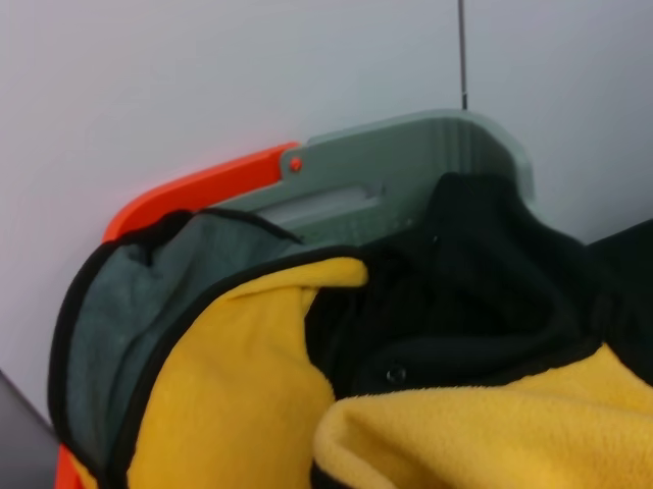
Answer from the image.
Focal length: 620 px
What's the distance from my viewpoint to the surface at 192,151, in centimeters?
37.3 centimeters.
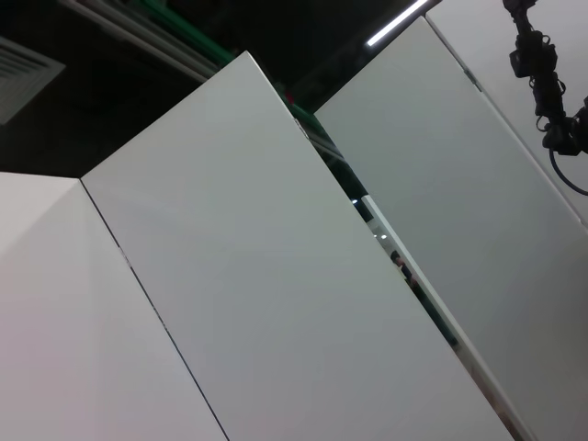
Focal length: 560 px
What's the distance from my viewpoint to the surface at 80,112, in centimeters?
315.9 centimeters.
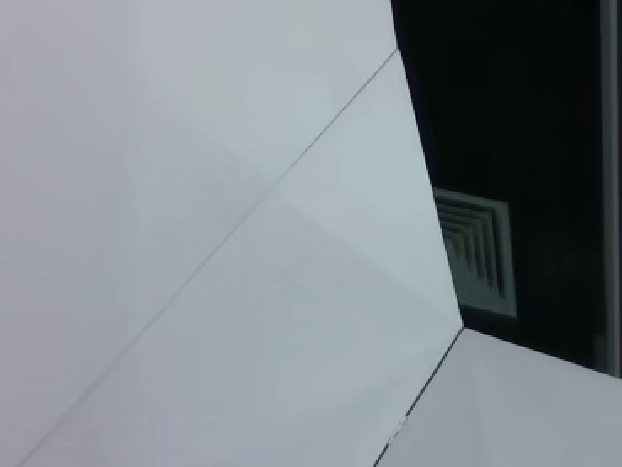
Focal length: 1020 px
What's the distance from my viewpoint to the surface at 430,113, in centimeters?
289.5 centimeters.
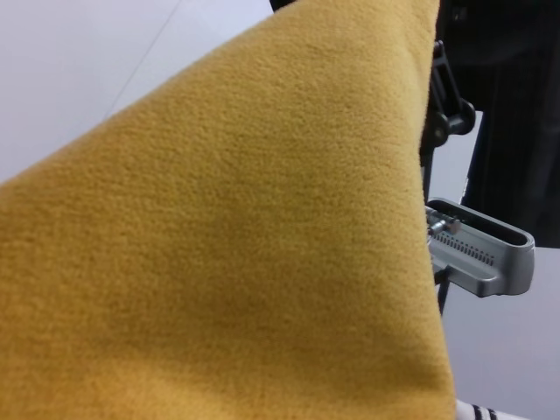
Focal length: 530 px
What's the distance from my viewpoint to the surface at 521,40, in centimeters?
256.7 centimeters.
